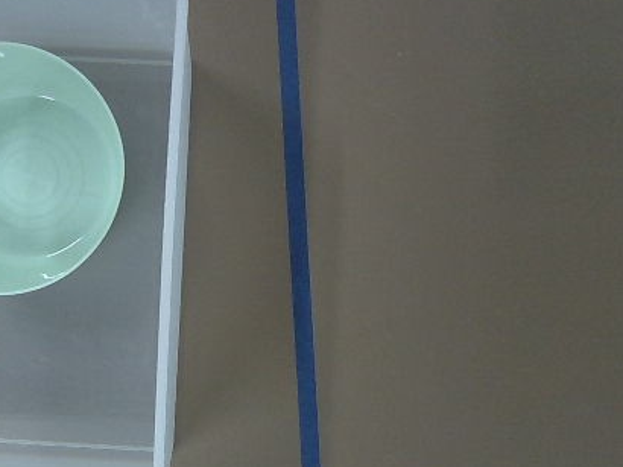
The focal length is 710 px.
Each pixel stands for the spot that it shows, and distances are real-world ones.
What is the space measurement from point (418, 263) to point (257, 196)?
0.302ft

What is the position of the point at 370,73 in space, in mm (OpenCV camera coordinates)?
(30, -84, 378)

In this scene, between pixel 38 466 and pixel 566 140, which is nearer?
pixel 38 466

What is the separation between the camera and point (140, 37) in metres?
0.354

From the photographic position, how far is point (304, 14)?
14.83 inches

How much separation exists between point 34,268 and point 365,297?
17.5 cm

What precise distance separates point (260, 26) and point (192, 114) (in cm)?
5.9

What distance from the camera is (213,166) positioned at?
1.223ft

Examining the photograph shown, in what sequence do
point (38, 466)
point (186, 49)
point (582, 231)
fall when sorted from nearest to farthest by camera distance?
point (186, 49), point (38, 466), point (582, 231)

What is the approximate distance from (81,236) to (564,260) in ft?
0.836

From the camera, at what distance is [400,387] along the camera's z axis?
377 millimetres

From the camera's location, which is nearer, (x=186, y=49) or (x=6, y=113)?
(x=186, y=49)

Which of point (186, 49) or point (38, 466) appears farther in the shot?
point (38, 466)

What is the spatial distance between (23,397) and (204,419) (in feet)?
0.319

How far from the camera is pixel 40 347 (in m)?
0.365

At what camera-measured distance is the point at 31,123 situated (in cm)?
36.5

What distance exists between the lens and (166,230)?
282 mm

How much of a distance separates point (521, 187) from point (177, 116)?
0.634 feet

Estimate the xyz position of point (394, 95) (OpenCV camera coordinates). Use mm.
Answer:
(43, -73, 379)

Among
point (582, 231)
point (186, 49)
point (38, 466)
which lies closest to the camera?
point (186, 49)

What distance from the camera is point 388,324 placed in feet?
1.237

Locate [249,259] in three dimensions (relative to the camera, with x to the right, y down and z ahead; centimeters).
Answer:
(-3.3, 1.4, 37.3)

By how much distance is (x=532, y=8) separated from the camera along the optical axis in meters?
0.384
